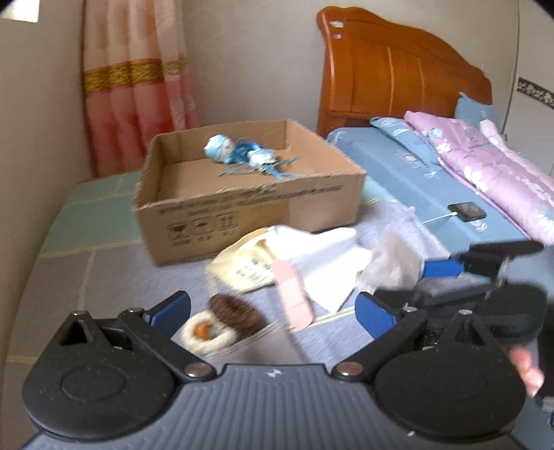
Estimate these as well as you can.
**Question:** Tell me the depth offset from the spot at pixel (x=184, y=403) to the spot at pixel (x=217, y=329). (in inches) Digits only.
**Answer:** 5.6

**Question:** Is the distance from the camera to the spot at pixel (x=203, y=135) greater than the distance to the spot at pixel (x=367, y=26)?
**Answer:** No

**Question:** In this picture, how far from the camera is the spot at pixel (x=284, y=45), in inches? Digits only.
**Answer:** 36.6

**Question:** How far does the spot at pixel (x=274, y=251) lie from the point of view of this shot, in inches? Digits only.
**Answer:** 9.0

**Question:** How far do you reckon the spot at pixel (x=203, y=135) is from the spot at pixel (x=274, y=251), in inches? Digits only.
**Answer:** 11.4

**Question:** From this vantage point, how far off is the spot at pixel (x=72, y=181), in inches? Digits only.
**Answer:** 17.4

